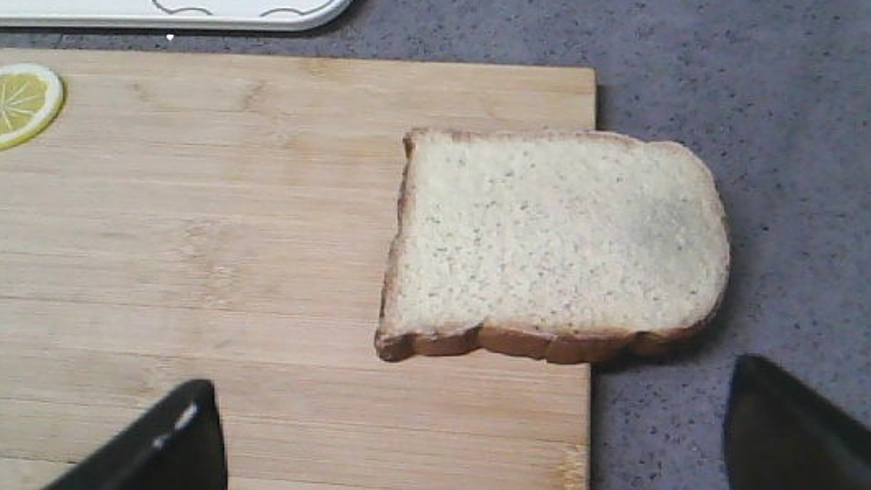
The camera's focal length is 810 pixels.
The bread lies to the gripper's right.
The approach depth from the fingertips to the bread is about 21 centimetres.
